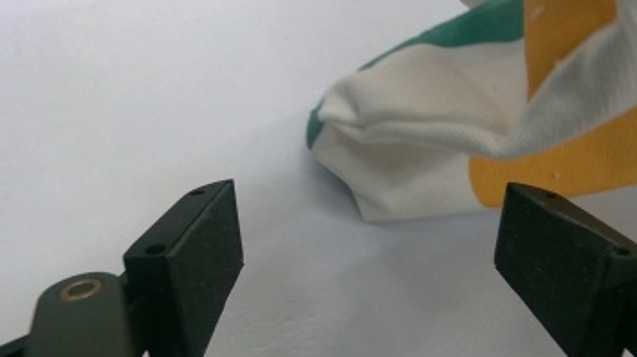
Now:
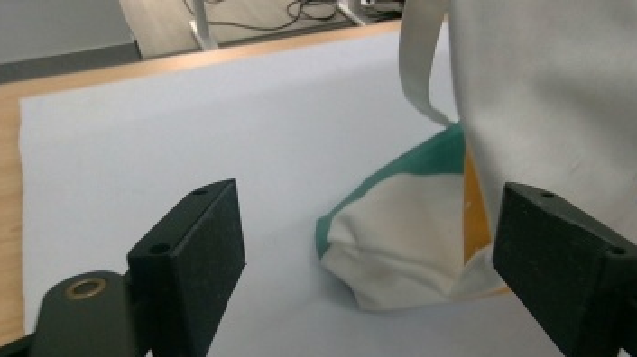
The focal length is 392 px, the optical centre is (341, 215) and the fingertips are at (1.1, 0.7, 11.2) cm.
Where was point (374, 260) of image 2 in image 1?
[382, 131]
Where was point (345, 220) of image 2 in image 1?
[343, 90]
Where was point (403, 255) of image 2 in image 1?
[424, 113]
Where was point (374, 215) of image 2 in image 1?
[384, 78]
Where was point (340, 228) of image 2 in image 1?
[336, 101]
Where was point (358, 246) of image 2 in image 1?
[359, 121]
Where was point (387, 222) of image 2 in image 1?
[402, 83]
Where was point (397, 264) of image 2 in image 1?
[415, 126]
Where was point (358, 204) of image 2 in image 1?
[363, 73]
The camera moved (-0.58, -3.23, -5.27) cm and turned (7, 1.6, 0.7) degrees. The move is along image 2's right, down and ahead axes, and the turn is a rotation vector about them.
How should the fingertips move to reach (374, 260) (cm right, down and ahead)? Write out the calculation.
Same point in image 1: (382, 131)
Lens distortion: small
Without the rotation = (382, 131) rotated by (-7, -1.6, -0.7) degrees = (370, 180)
Disparity in y = 180 − 260 = -80 px
Pixels from centre = 180 − 215 = -35 px
Depth = (focal length × move down − pixels from centre × move ahead) / disparity = (392 × (-3.23) − (-35) × (-5.27)) / (-80) = (-1266.16 − 184.45) / (-80) = -1450.61 / (-80) = 18.1 cm
Right of the camera = (x − centre x) × depth / focal length = (374 − 341) × 18.1 / 392 = 1.5 cm
Down from the camera = (y − centre y) × depth / focal length = (260 − 215) × 18.1 / 392 = 2.1 cm
Offset = (right, down, depth) − fingertips = (1.5, 2.1, 18.1) − (1.1, 0.7, 11.2) = (0.4, 1.4, 6.9) cm
If I closed now, would that point be between the fingertips? no
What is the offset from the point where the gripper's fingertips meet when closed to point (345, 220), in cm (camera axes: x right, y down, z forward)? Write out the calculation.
Same point in image 1: (343, 90)
Lens distortion: small
Without the rotation = (343, 90) rotated by (-7, -1.6, -0.7) degrees = (331, 141)
Disparity in y = 141 − 220 = -79 px
Pixels from centre = 141 − 215 = -74 px
Depth = (focal length × move down − pixels from centre × move ahead) / disparity = (392 × (-3.23) − (-74) × (-5.27)) / (-79) = (-1266.16 − 389.98) / (-79) = -1656.14 / (-79) = 21.0 cm
Right of the camera = (x − centre x) × depth / focal length = (345 − 341) × 21.0 / 392 = 0.2 cm
Down from the camera = (y − centre y) × depth / focal length = (220 − 215) × 21.0 / 392 = 0.3 cm
Offset = (right, down, depth) − fingertips = (0.2, 0.3, 21.0) − (1.1, 0.7, 11.2) = (-0.9, -0.4, 9.8) cm
If I closed now, would that point be between the fingertips? no
